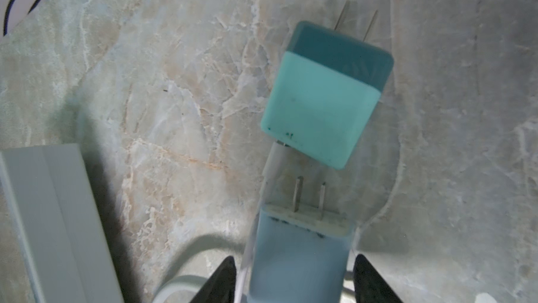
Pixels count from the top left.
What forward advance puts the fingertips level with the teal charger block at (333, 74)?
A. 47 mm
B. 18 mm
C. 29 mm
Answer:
B
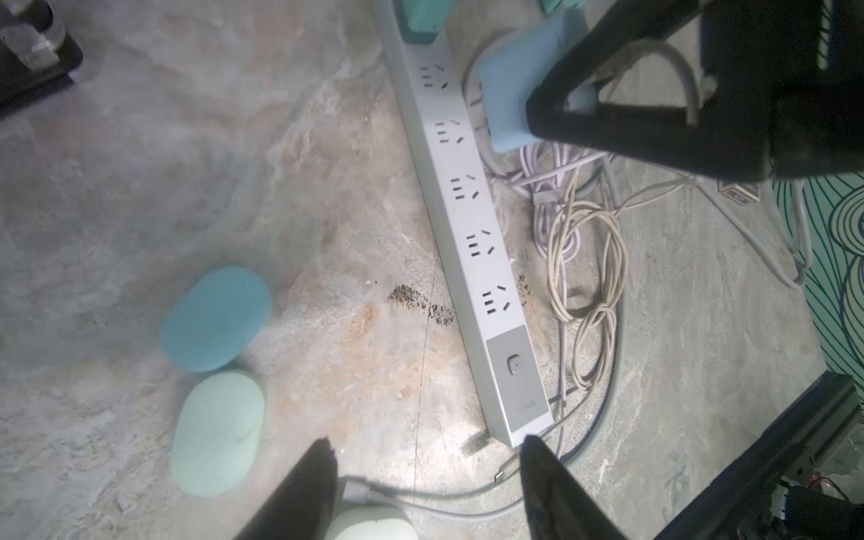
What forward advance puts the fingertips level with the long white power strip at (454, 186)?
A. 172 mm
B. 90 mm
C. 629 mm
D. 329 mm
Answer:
A
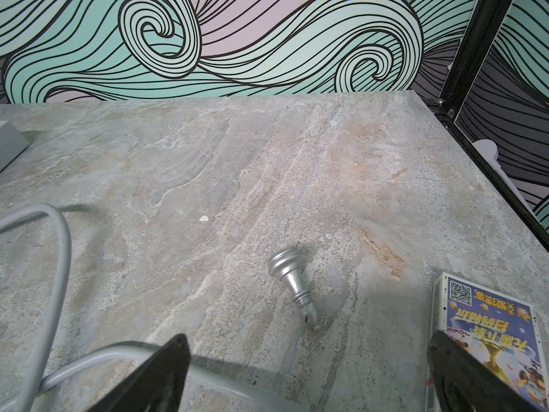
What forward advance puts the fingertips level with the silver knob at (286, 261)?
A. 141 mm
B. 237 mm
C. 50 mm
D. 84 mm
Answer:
D
